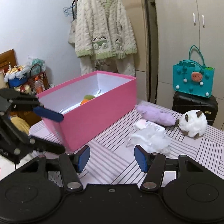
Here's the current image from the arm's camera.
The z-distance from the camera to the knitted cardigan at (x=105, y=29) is 89.3 centimeters.
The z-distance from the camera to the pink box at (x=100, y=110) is 32.5 centimeters.
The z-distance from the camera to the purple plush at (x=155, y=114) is 32.8 centimeters.
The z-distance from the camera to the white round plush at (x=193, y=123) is 28.2 centimeters.
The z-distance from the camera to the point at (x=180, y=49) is 81.1 centimeters.
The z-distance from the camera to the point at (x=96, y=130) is 34.2 centimeters.
